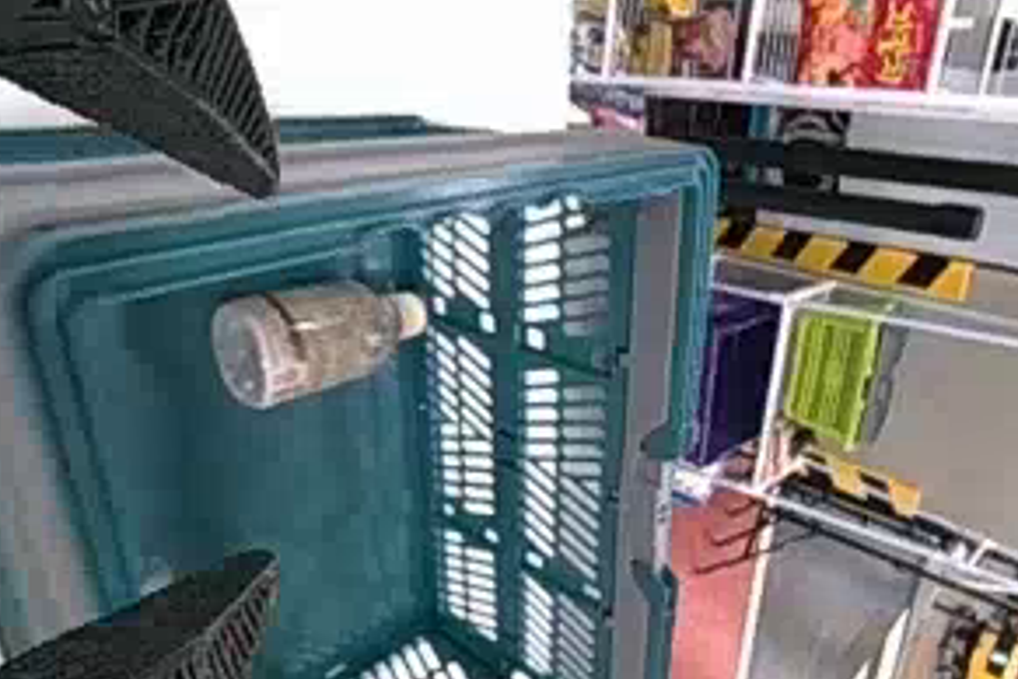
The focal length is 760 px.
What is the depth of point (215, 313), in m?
0.45
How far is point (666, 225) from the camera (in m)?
0.40
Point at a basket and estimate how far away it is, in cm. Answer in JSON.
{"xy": [673, 323], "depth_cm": 41.1}
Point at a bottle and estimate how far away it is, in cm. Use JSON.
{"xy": [313, 337], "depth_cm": 44.5}
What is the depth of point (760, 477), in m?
2.06
